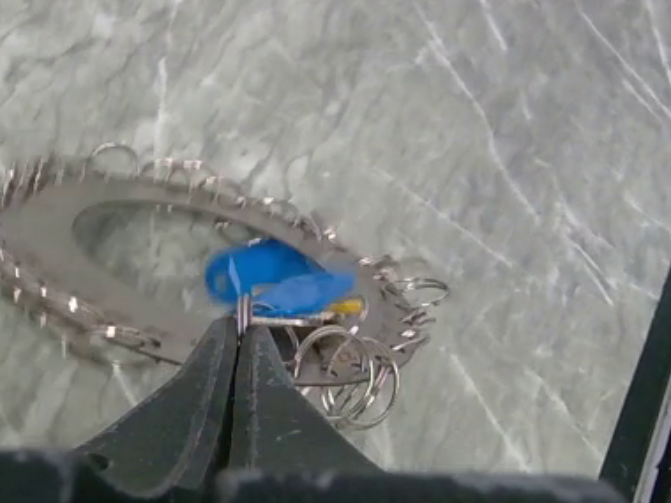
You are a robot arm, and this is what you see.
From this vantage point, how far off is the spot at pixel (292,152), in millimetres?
approximately 309 millimetres

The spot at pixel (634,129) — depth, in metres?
approximately 0.416 metres

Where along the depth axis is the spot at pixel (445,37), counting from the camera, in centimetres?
approximately 37.8 centimetres

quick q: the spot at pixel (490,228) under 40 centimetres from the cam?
yes

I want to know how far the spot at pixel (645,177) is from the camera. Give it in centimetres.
approximately 40.4 centimetres

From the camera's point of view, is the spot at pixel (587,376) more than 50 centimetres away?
no

